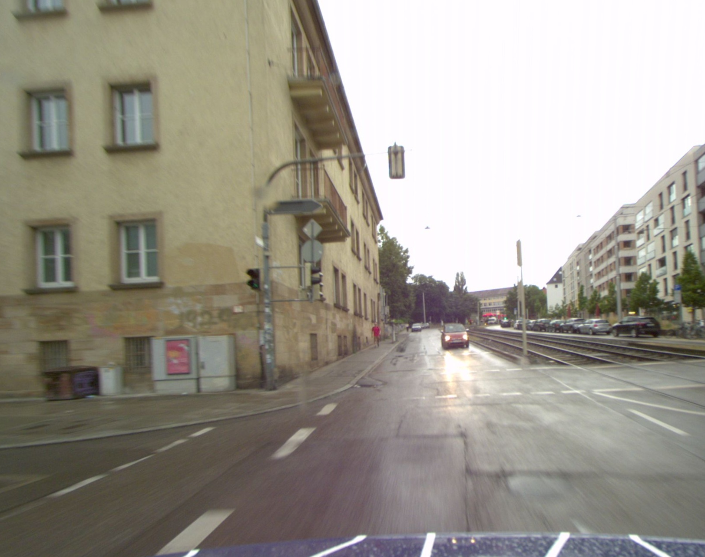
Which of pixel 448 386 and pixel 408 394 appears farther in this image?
pixel 448 386

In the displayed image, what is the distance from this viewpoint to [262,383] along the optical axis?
10.7m

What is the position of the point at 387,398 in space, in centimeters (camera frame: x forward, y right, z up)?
(924, 89, -287)

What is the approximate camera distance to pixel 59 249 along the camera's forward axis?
43.1 feet

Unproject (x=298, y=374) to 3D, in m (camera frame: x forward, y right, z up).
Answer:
(12.54, -1.54, -2.98)

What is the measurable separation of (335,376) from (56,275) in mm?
8110

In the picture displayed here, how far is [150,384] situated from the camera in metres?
11.6

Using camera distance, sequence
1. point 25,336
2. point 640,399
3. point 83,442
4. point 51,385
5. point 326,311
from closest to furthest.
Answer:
point 83,442 → point 640,399 → point 51,385 → point 25,336 → point 326,311

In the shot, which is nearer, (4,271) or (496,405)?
(496,405)

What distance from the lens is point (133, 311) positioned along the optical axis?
12.0 m

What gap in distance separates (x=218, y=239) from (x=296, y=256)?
2503 mm

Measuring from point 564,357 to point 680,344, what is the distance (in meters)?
11.6

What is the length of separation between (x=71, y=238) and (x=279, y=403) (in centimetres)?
779

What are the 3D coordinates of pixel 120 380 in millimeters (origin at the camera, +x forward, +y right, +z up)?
(11767, -5997, -2811)

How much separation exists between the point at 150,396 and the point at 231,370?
2.47m

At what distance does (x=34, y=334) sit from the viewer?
12.7m

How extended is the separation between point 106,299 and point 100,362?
1697mm

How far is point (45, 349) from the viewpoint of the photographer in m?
12.8

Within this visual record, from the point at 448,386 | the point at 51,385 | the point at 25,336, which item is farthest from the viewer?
the point at 25,336

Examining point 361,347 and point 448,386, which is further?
point 361,347

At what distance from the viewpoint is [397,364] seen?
55.5 feet

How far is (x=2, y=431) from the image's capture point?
8.28 m

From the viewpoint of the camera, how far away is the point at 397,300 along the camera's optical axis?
54.8m
